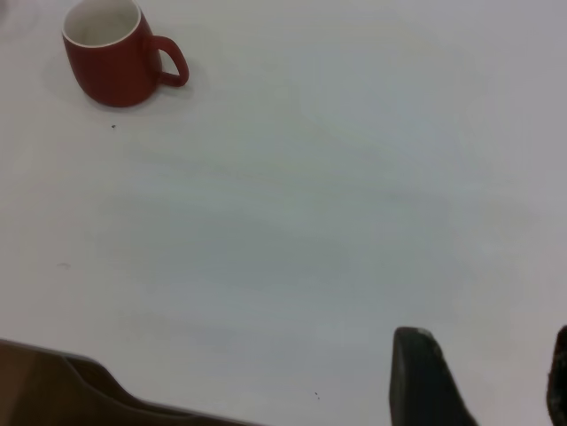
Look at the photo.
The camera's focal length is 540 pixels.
What depth does the camera see the surface at <72, 207> at? Answer: It's roughly 53.8 centimeters from the lens.
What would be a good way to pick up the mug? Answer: Grip it by the handle or rim, keeping it level.
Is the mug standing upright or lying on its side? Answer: It is standing upright.
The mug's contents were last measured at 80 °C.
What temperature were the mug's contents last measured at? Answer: 80 °C
Along the viewing direction, how far away is the surface at <482, 340>? Answer: Estimated at 46.2 centimeters.
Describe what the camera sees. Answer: The view looks down on a pale, mostly bare surface with a dark red mug near the top left corner. Dark gripper fingers show at the bottom right, and a dark brown area lies past the table's edge at the bottom left. A few small dark specks are scattered on the surface.
